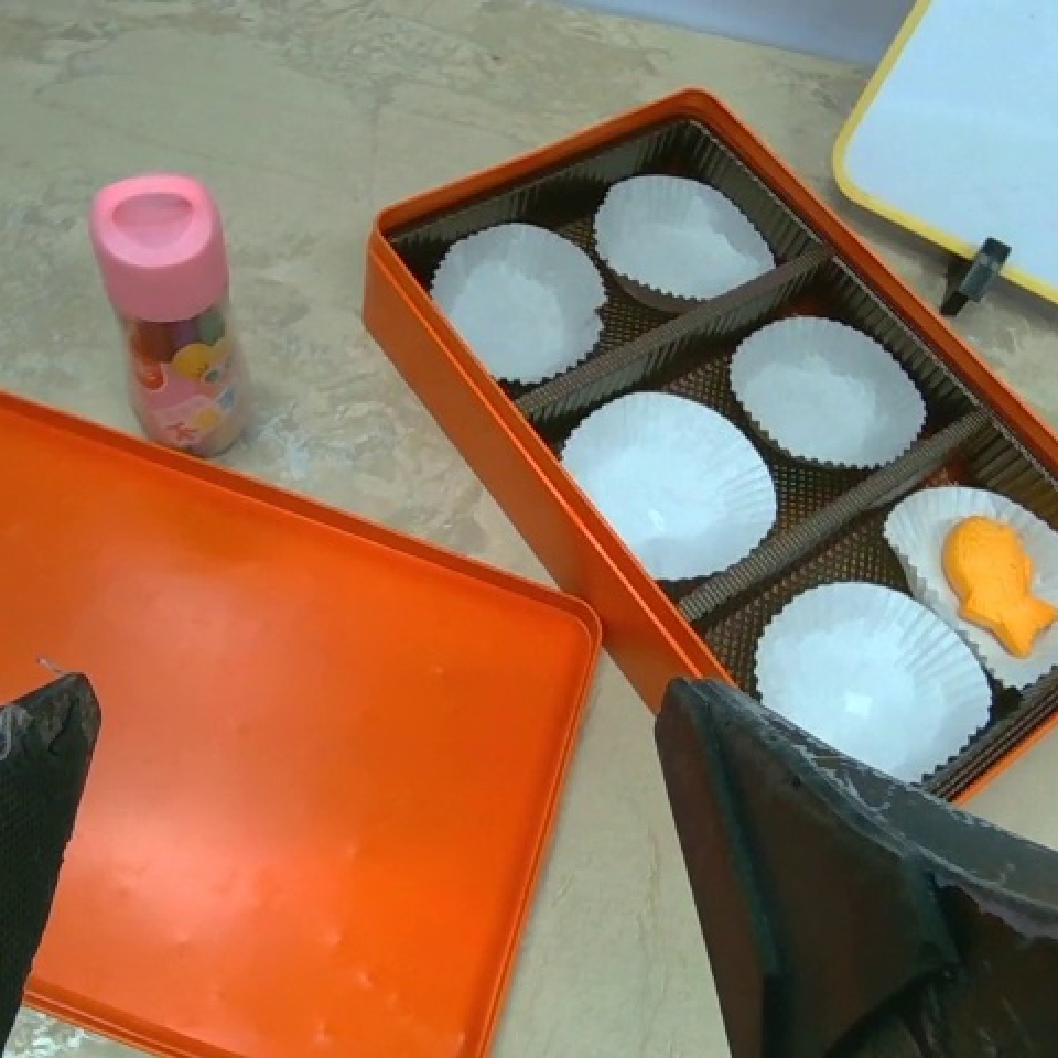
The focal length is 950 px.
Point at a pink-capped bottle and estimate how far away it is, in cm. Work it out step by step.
Position in the image: (157, 241)
Endpoints: (125, 329), (227, 303)
Span in pixels = √((227 − 125)² + (329 − 303)²) = 105 px
True span ≈ 3.6 cm
Distance from the camera = focal length × true span / span in pixels = 950 × 3.6 / 105 = 32.6 cm
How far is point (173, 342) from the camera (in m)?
0.334
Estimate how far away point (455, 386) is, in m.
0.396
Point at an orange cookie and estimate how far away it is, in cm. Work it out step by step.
Position in the image: (981, 560)
Endpoints: (959, 522), (1030, 652)
Span in pixels = √((1030 − 959)² + (652 − 522)²) = 148 px
True span ≈ 6.1 cm
Distance from the camera = focal length × true span / span in pixels = 950 × 6.1 / 148 = 39.2 cm
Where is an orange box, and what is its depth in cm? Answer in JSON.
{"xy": [684, 627], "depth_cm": 33.2}
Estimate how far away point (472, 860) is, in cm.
34.4
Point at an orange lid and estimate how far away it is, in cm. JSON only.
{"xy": [340, 677], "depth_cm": 36.8}
